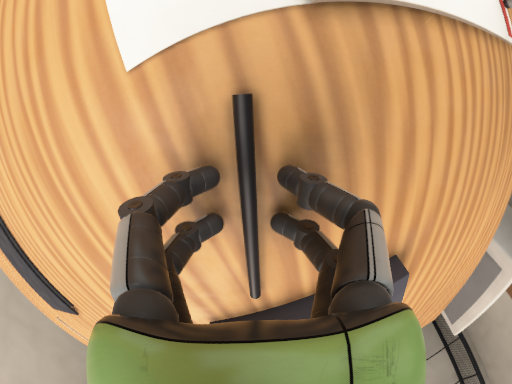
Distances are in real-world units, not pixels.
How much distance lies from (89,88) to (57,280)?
0.380m

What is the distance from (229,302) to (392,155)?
0.231m

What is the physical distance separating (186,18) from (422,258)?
0.377 metres

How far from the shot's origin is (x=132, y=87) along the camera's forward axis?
3.89 inches

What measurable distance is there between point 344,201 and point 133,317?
89 mm

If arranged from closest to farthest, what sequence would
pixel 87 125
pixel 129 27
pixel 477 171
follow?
pixel 129 27 < pixel 87 125 < pixel 477 171

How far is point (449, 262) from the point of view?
0.237 m

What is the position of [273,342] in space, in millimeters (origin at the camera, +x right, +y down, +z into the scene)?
(3, 25, 26)

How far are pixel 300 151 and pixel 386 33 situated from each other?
0.114 meters

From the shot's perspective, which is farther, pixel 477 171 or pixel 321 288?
pixel 477 171

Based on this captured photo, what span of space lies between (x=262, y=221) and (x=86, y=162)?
0.157 m

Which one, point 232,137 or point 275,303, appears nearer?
point 232,137

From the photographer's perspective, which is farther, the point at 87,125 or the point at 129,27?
the point at 87,125

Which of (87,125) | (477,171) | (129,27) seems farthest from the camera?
(477,171)

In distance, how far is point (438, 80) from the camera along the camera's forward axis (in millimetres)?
97

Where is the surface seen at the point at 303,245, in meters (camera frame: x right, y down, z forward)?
(0.030, 0.034, 0.118)

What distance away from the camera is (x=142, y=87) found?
0.327 feet

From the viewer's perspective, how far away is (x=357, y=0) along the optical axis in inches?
2.78

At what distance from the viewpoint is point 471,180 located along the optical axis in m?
0.148

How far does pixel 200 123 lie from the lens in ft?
0.378

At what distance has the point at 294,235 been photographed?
12.7 cm

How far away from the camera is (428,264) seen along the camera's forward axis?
0.220 metres

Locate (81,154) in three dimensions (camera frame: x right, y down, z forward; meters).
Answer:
(-0.145, -0.031, 0.115)
